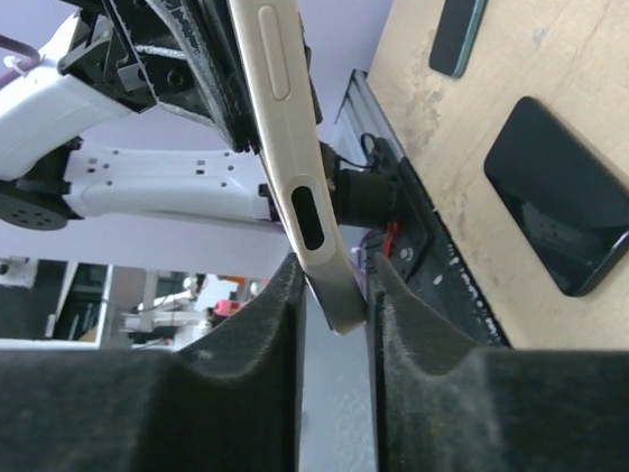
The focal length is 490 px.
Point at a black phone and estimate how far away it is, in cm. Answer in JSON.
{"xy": [580, 216], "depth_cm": 29.3}
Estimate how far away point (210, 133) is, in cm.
77.3
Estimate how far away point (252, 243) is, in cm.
105.7
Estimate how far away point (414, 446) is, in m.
0.067
